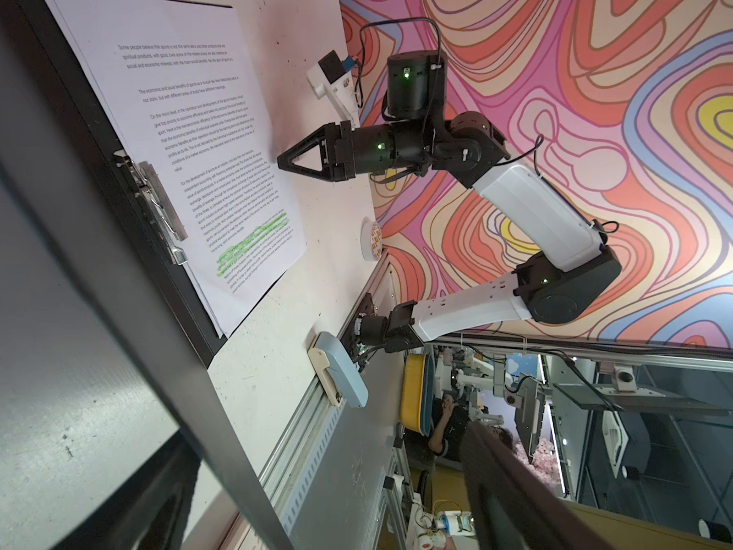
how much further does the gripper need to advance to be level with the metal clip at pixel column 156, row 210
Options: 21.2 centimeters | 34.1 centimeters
21.2 centimeters

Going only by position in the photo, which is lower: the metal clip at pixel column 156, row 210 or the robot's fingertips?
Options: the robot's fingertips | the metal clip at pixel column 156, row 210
the robot's fingertips

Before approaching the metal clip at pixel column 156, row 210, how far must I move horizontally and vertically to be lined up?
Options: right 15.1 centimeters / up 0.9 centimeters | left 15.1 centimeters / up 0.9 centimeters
left 15.1 centimeters / up 0.9 centimeters

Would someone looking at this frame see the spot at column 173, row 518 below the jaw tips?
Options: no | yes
yes

